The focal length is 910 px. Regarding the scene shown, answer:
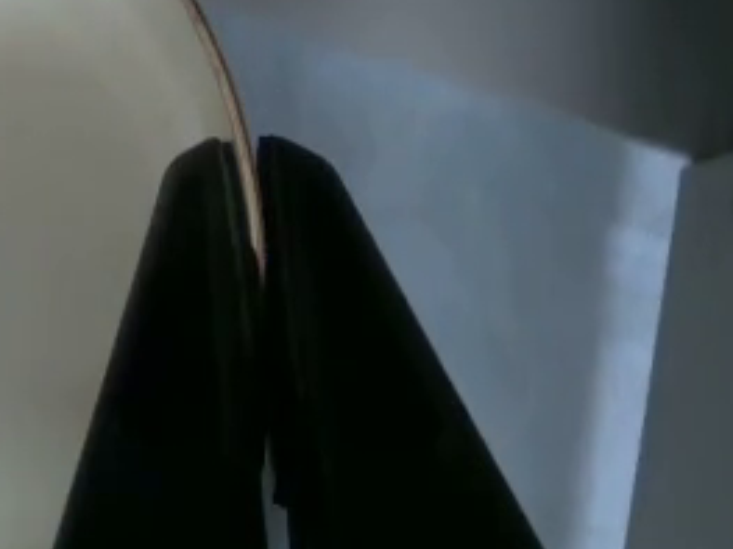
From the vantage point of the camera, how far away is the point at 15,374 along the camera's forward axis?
0.482ft

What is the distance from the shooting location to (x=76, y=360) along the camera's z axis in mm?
145

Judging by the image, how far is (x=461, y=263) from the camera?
673mm

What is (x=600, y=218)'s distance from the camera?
670 mm

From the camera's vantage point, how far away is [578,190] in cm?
67.0

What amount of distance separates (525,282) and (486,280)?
0.085 feet

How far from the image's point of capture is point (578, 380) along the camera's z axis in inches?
26.62

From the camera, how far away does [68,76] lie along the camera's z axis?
143 mm

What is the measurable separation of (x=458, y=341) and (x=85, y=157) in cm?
54.8

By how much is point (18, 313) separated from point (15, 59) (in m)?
0.043

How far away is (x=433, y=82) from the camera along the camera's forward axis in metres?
0.668

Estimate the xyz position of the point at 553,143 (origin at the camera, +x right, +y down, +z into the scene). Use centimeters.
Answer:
(12.6, -9.3, 66.9)

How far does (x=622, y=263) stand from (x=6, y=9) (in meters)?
0.577

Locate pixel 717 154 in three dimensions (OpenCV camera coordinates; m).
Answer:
(0.169, -0.061, 0.489)

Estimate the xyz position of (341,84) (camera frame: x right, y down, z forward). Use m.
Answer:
(-0.019, -0.139, 0.669)

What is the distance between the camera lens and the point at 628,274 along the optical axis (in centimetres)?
67.2

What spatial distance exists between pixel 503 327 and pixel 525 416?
0.063 m

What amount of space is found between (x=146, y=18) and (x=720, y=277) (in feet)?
1.201
